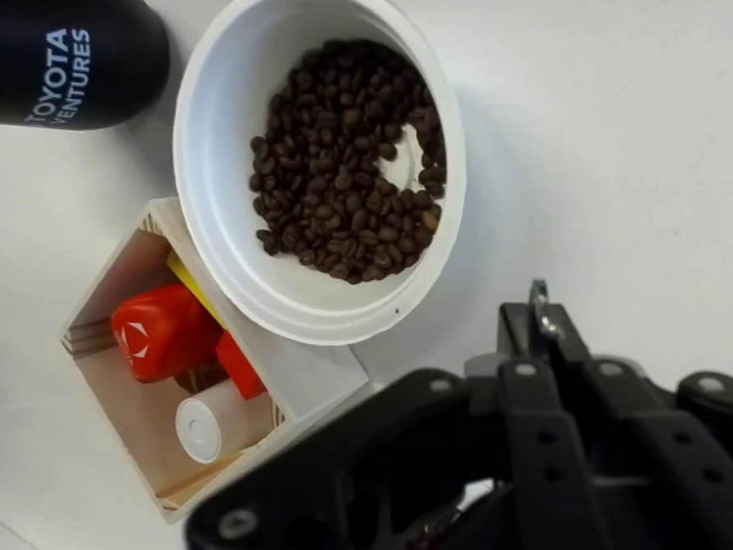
Q: Report the depth value at the lidless pale wooden box seen at x=126, y=415.
A: 380 millimetres
Q: Please tell me the depth of the spot at pixel x=35, y=259 as seen from the camera.
A: 500 millimetres
Q: I'd like to know which is nearer the camera: the spot at pixel x=616, y=257 or the white cylinder seen at x=224, y=423.
A: the spot at pixel x=616, y=257
Q: How far would I have to move to get from the white cylinder seen at x=224, y=423 to the lidless pale wooden box seen at x=126, y=415 in a straight line?
A: 78 millimetres
Q: Calculate the distance from the spot at pixel x=536, y=272 to the spot at pixel x=616, y=257.
A: 36 millimetres
Q: what's the real distance the spot at pixel x=610, y=198 to the spot at pixel x=678, y=208
A: 27 millimetres
Q: which one closer to camera, the spot at pixel x=610, y=198 or the spot at pixel x=28, y=330?
A: the spot at pixel x=610, y=198
Q: Need depth of the spot at pixel x=678, y=208 from the camera.
A: 233 millimetres
